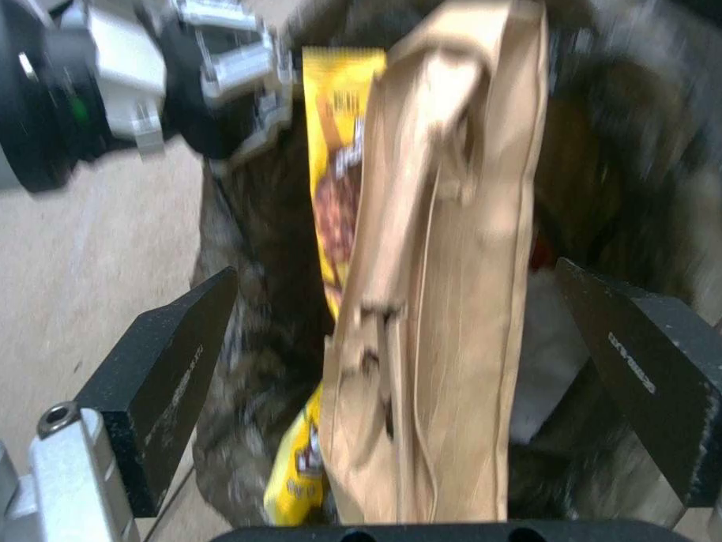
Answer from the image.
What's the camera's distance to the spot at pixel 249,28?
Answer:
Estimated at 226 millimetres.
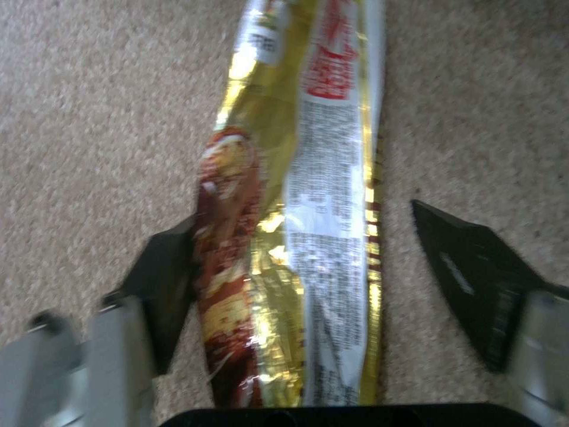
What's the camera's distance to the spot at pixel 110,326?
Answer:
Estimated at 74 millimetres.
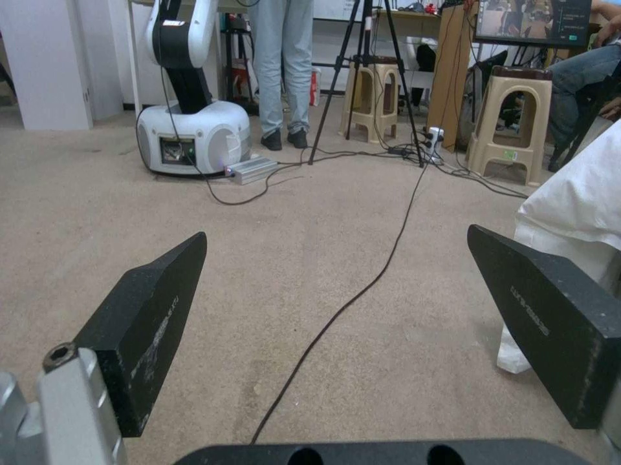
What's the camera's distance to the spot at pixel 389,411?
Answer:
Estimated at 601 millimetres.
